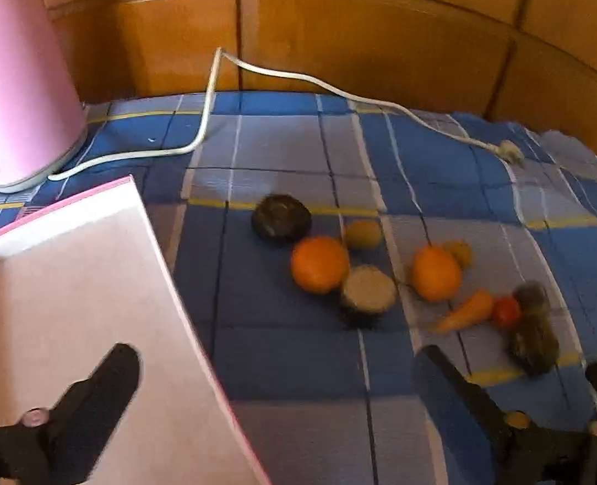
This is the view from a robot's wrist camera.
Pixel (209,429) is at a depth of 0.156 meters.
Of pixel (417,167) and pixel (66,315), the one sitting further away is pixel (417,167).
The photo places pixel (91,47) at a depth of 0.339 meters.
